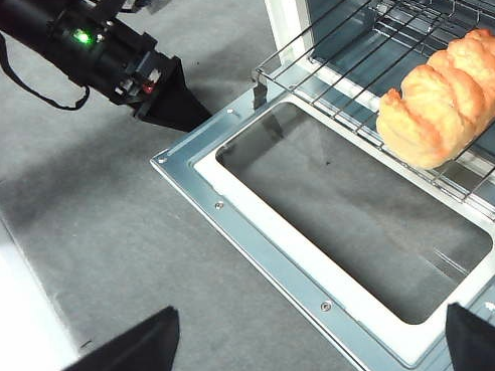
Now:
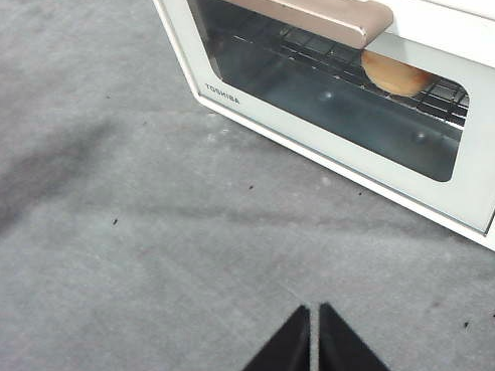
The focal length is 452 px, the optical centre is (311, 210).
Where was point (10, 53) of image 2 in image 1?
hidden
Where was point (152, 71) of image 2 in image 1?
[241, 41]
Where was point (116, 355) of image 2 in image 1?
[186, 311]
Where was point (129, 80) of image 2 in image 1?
[218, 49]
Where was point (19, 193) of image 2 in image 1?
[110, 148]
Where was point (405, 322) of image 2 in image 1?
hidden
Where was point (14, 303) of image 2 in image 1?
[98, 250]
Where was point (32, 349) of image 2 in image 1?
[111, 295]
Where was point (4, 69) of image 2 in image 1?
hidden
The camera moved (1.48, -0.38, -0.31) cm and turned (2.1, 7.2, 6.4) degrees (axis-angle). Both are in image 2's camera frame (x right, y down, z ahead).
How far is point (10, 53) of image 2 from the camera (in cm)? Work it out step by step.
In image 1: hidden, so can't triangulate
Estimated depth ≈ 56.7 cm
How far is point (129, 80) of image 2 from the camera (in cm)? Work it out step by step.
In image 1: (218, 49)
Lens distortion: small
Without the rotation = (218, 49) rotated by (-2.1, -7.2, -6.4) degrees = (141, 77)
Shift in x = 141 − 129 = 12 px
Pixels from centre = 141 − 311 = -170 px
Depth = (focal length × move right − pixels from centre × move ahead) ÷ shift = (452 × 1.48 − (-170) × (-0.31)) ÷ 12 = (668.96 − 52.7) ÷ 12 = 616.26 ÷ 12 = 51.4 cm
